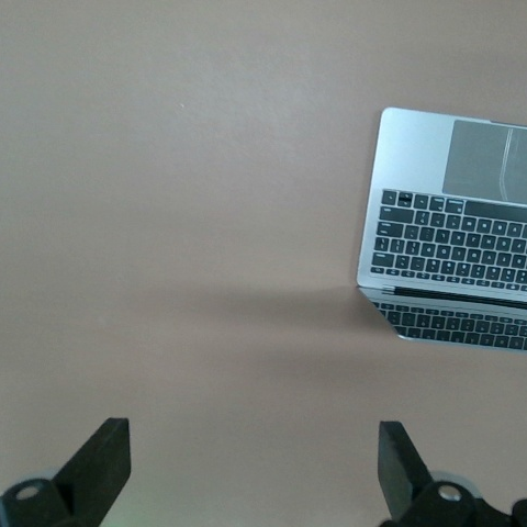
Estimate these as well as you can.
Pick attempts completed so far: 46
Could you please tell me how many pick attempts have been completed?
46 pick attempts
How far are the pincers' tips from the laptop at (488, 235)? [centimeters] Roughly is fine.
~44 cm.
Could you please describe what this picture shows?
An open silver laptop with black keys sits partly in view at the right on a plain beige surface, with two dark gripper fingers at the bottom edge.
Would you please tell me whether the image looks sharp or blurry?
The image looks reasonably sharp, with the individual keys easy to make out.
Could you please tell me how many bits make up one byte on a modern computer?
Eight bits
